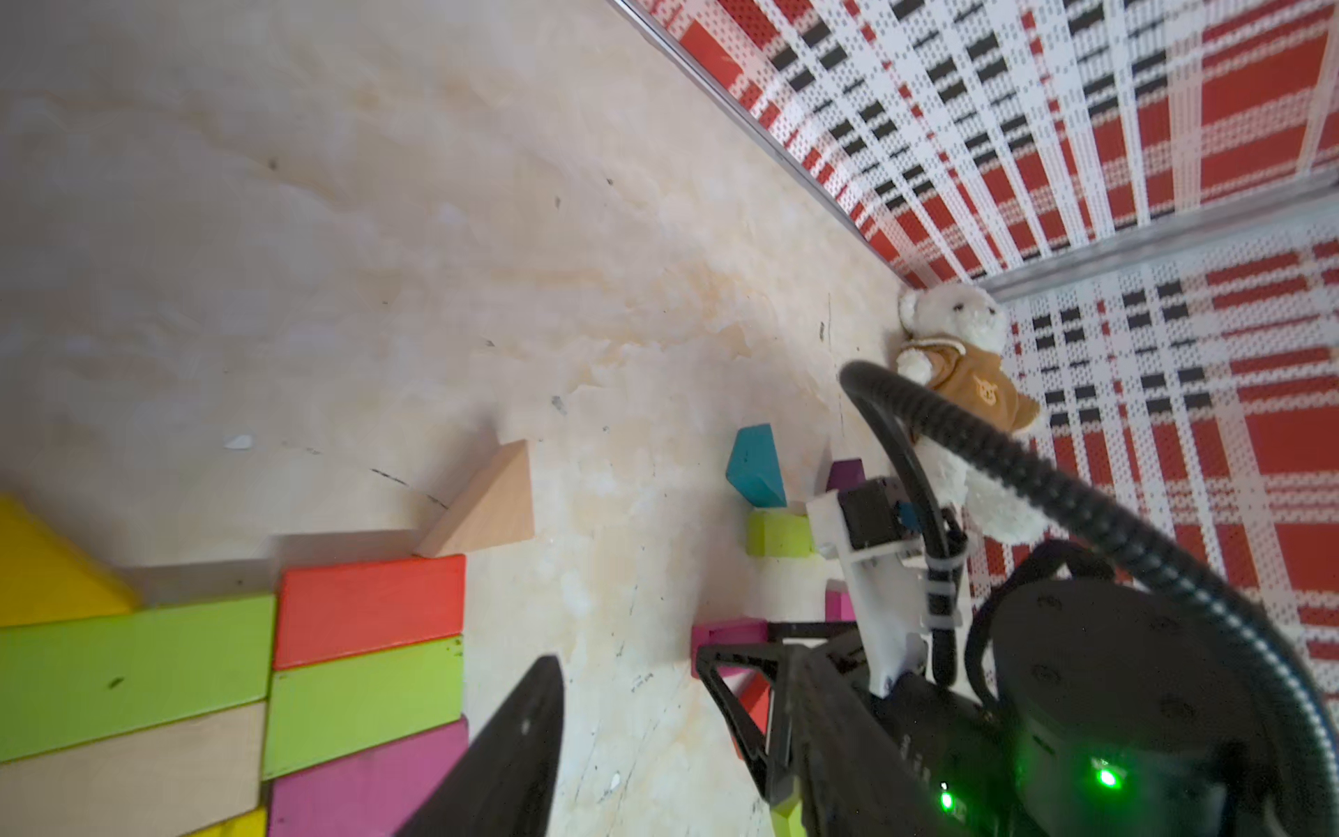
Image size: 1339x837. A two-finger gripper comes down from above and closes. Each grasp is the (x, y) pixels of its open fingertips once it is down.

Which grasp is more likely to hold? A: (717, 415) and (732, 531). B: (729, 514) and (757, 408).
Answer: B

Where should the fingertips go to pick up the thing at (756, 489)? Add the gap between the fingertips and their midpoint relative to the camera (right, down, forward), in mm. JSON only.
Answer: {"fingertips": [[742, 414], [757, 524]], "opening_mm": 76, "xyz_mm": [54, 38, 350]}

